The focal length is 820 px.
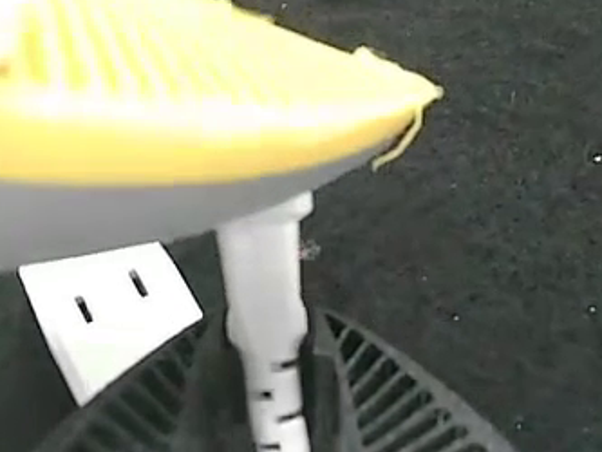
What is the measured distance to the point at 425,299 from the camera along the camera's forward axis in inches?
7.98

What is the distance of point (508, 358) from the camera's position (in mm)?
200

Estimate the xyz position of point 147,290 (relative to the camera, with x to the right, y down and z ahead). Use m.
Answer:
(-0.033, 0.014, 0.176)

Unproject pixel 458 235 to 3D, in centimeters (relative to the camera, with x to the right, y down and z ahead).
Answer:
(4.1, 0.3, 21.1)

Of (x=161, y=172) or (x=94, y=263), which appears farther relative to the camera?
(x=94, y=263)

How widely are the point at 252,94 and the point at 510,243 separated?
14.5 centimetres

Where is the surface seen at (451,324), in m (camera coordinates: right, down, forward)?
(0.037, 0.024, 0.201)

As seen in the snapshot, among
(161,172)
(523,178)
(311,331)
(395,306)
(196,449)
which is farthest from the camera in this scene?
(523,178)

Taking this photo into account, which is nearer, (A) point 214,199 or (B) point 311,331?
(A) point 214,199

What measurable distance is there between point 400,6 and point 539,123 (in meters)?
0.052

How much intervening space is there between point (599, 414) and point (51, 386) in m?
0.129

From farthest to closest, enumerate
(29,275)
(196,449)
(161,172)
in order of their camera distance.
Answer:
1. (29,275)
2. (196,449)
3. (161,172)

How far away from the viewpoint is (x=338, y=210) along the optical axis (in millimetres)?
208

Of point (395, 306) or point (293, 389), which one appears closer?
point (293, 389)

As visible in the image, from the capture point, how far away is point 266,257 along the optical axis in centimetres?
11.1

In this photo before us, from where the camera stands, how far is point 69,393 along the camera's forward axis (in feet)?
0.595

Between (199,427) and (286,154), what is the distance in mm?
39

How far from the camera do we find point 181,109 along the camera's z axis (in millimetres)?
71

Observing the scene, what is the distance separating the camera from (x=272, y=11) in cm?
22.6

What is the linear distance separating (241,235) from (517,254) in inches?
4.76

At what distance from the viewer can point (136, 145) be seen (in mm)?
68

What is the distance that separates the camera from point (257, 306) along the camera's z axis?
0.114 metres

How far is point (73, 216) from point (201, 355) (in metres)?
0.050
